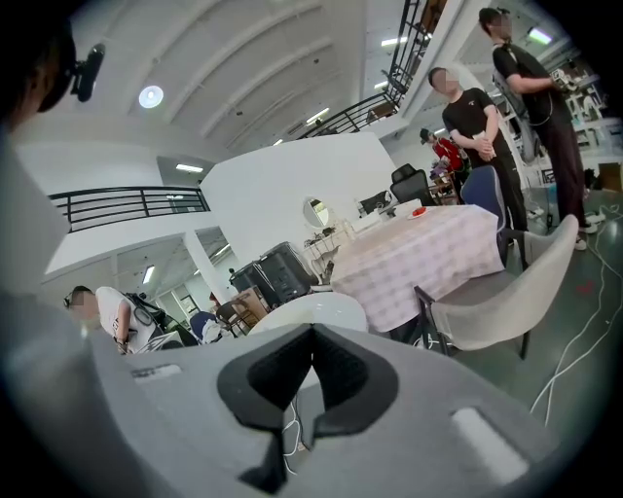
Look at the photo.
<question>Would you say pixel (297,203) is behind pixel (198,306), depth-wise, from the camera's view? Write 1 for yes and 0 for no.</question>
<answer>0</answer>
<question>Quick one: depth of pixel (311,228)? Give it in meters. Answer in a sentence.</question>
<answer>The depth of pixel (311,228) is 2.7 meters.</answer>
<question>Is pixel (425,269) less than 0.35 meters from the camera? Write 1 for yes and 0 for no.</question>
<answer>0</answer>
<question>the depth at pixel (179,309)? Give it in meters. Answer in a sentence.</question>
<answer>The photo places pixel (179,309) at a depth of 5.5 meters.</answer>
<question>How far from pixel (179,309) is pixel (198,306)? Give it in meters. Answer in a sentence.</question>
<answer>distance from pixel (198,306) to pixel (179,309) is roughly 1.0 meters</answer>
